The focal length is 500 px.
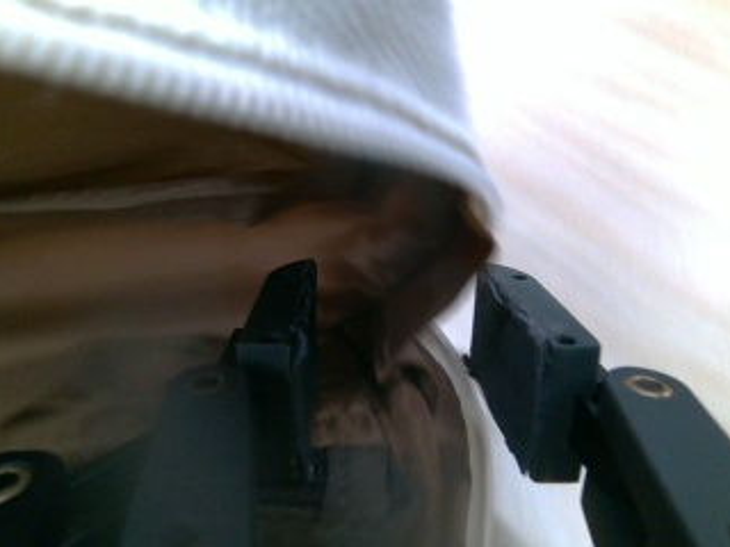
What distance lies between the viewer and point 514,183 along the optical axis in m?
0.157

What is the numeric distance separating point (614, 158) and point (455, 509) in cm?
12.4

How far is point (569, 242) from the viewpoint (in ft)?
0.484

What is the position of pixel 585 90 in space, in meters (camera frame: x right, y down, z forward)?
(0.078, -0.065, 0.176)

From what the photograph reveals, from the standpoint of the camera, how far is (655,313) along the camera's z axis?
0.137 metres

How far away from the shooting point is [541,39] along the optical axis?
0.187 m

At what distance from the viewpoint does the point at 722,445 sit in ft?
0.188

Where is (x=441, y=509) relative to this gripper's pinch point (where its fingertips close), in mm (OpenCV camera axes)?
(9, 39, -17)

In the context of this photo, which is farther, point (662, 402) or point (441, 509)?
point (441, 509)

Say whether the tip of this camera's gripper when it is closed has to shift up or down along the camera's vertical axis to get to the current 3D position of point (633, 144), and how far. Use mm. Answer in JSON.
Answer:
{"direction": "up", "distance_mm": 49}

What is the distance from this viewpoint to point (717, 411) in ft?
0.412

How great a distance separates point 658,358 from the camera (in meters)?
0.132

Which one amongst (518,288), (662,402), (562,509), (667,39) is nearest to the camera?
(662,402)

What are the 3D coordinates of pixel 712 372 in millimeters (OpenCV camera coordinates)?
(90, 26, 130)

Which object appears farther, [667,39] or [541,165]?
[667,39]

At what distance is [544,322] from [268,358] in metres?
0.042

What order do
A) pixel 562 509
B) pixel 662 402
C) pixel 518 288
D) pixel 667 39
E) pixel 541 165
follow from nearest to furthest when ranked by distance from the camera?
1. pixel 662 402
2. pixel 518 288
3. pixel 562 509
4. pixel 541 165
5. pixel 667 39

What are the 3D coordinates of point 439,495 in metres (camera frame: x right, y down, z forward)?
(0.014, 0.043, 0.096)

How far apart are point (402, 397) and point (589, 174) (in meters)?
0.101

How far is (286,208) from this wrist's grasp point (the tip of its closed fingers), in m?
0.037

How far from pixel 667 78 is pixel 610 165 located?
4.9cm

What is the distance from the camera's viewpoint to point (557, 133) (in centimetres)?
16.6

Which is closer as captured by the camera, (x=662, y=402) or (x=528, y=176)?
(x=662, y=402)

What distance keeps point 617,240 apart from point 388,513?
104mm

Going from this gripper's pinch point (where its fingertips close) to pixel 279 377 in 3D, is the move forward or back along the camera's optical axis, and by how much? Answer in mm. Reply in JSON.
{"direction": "back", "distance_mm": 42}

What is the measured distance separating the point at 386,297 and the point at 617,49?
0.465ft

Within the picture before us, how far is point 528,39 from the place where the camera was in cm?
18.7
